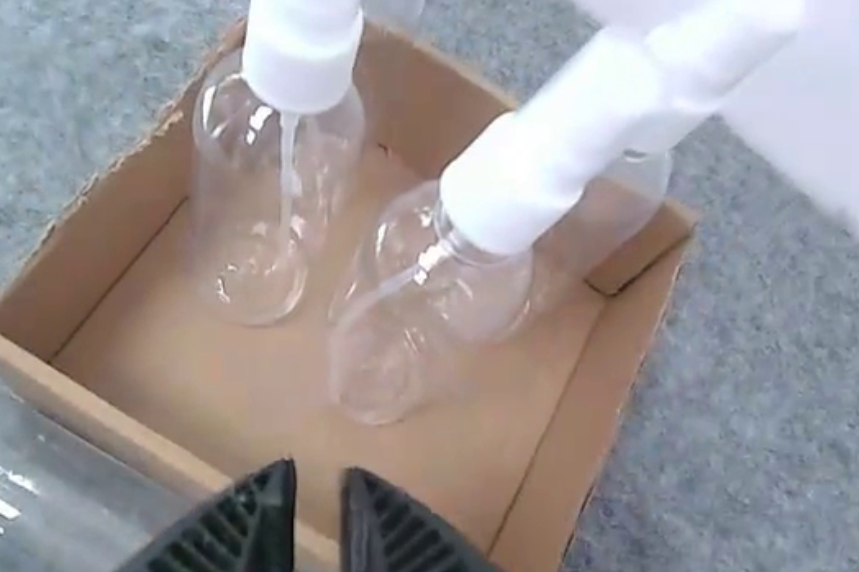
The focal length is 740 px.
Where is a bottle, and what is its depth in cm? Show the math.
Location: (277, 127)
Edges: (195, 140), (360, 144)
Apparent size = √((360 - 195)² + (144 - 140)²) = 165 px
Physical size ≈ 4.1 cm
Depth = focal length · physical size / apparent size = 740 · 4.1 / 165 = 18.4 cm
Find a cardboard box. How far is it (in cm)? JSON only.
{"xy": [99, 335], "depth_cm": 23.7}
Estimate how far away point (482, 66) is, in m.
0.32
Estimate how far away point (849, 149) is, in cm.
32.1
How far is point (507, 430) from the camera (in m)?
0.26
